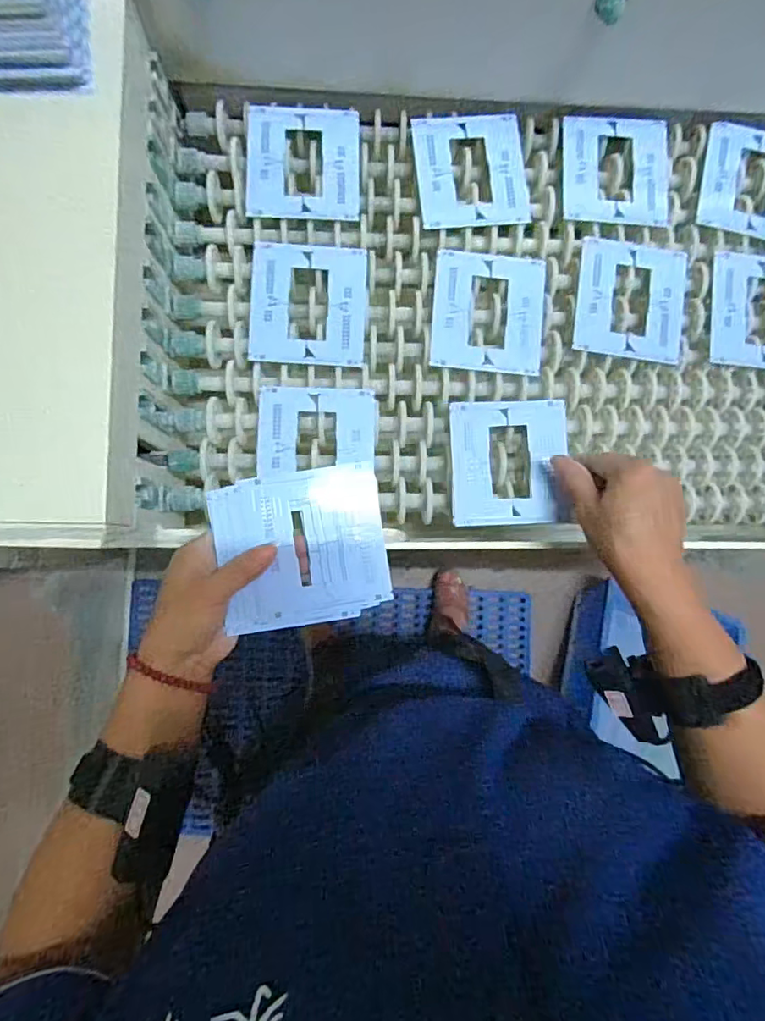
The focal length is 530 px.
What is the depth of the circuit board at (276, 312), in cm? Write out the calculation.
Edges: (309, 245), (309, 365)
Real size ≈ 10.7 cm
Apparent size = 365 - 245 = 120 px
Depth = focal length · real size / apparent size = 530 · 10.7 / 120 = 47.3 cm
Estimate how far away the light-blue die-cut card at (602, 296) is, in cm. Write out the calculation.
Edges: (636, 244), (623, 357)
Real size ≈ 10.7 cm
Apparent size = √((636 - 623)² + (357 - 244)²) = 114 px
Depth = focal length · real size / apparent size = 530 · 10.7 / 114 = 49.7 cm
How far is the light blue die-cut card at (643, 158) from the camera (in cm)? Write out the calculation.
Edges: (617, 118), (617, 224)
Real size ≈ 10.1 cm
Apparent size = 224 - 118 = 106 px
Depth = focal length · real size / apparent size = 530 · 10.1 / 106 = 50.5 cm
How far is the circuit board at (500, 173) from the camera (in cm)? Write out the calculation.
Edges: (415, 170), (525, 170)
Real size ≈ 10.3 cm
Apparent size = 525 - 415 = 110 px
Depth = focal length · real size / apparent size = 530 · 10.3 / 110 = 49.6 cm
